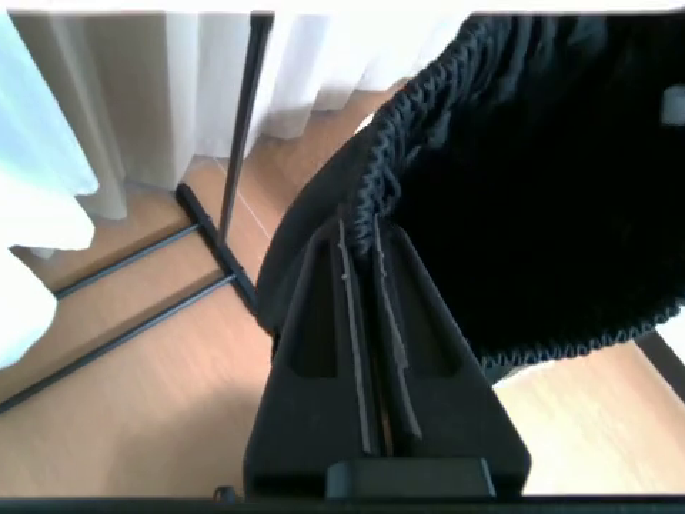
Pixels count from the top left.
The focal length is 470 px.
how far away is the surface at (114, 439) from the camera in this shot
Roughly 97.5 centimeters.

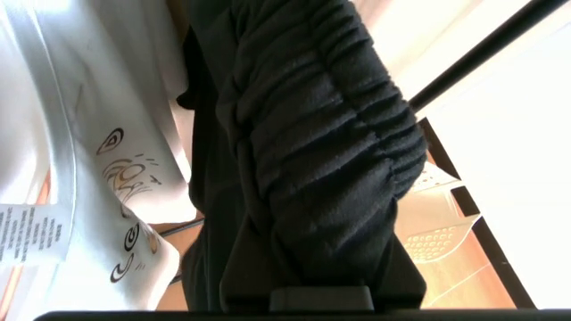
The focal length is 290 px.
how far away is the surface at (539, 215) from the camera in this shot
Roughly 115.8 centimeters.

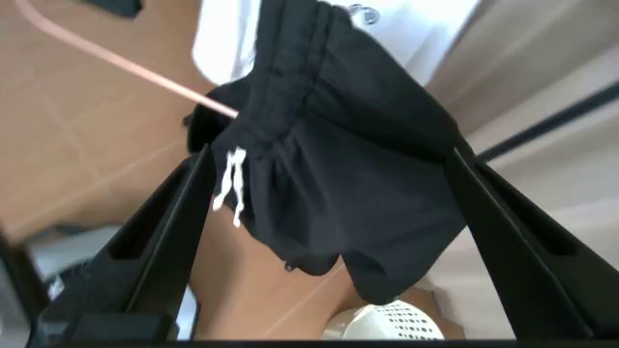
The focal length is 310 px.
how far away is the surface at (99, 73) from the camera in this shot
Roughly 129.8 centimeters.

